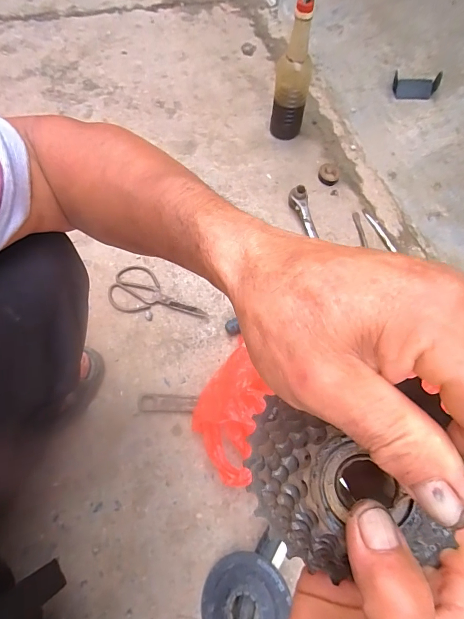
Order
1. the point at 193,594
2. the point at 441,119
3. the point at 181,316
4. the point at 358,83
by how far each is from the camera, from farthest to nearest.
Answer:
the point at 358,83 > the point at 441,119 > the point at 181,316 > the point at 193,594

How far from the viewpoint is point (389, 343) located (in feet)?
0.387

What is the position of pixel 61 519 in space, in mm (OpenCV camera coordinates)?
(-263, 323, 553)

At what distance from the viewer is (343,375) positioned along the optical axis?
0.403ft

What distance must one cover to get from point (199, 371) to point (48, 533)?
0.335 metres

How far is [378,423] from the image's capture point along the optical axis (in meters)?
0.122

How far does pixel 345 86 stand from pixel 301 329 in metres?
1.076

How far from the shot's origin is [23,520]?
1.808ft

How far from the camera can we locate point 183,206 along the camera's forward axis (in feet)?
0.612

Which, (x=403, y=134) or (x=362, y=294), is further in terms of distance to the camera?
(x=403, y=134)

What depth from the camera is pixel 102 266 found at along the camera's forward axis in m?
0.736

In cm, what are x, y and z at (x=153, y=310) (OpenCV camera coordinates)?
(-15.4, 0.1, 70.2)

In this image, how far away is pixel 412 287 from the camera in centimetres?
11.8

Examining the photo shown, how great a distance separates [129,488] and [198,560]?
0.490 ft

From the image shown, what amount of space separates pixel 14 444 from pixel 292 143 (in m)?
0.885

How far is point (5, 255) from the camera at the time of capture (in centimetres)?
24.7

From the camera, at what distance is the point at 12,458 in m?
0.575

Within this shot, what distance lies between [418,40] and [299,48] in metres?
0.448

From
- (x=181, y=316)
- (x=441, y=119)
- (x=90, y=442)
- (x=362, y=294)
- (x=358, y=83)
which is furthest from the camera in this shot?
(x=358, y=83)

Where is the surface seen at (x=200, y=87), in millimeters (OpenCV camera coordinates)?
(-87, -609, 986)

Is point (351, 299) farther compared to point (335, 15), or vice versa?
point (335, 15)

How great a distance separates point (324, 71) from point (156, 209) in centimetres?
105.4

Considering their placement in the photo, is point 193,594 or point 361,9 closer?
point 193,594
